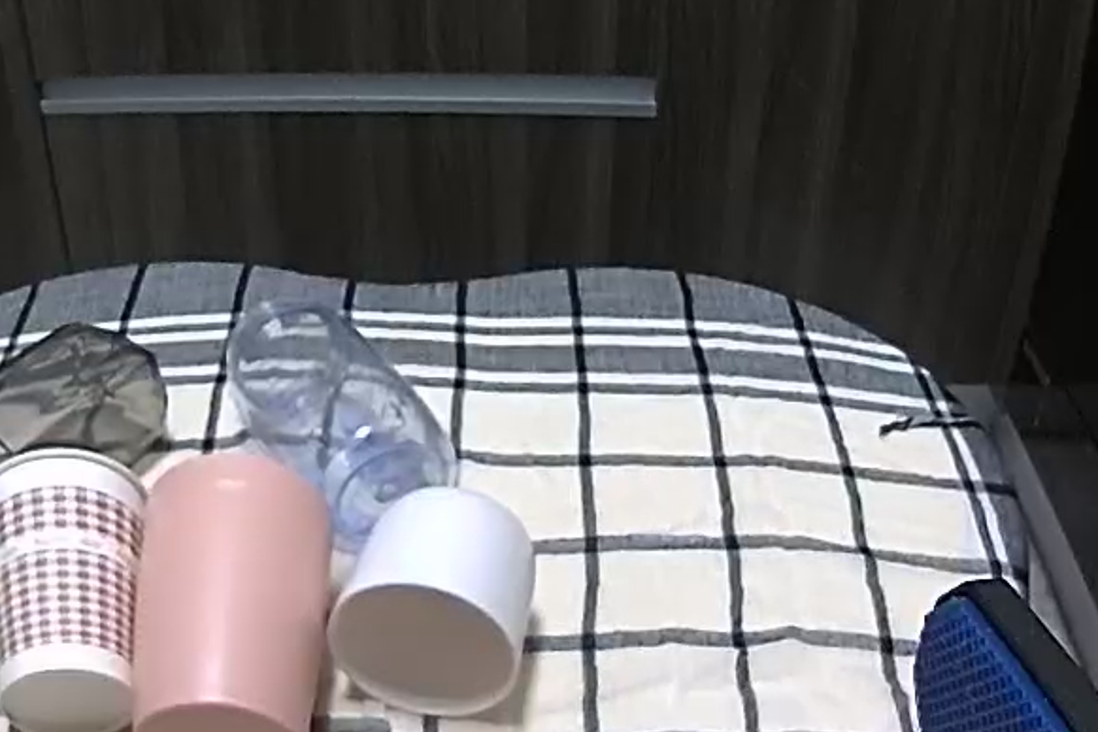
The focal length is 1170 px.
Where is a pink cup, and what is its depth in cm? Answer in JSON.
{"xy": [232, 593], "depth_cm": 38.3}
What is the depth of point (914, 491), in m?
0.494
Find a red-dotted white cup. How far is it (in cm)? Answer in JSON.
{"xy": [55, 515], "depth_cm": 40.9}
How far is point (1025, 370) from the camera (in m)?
1.090
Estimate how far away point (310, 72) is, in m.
1.062
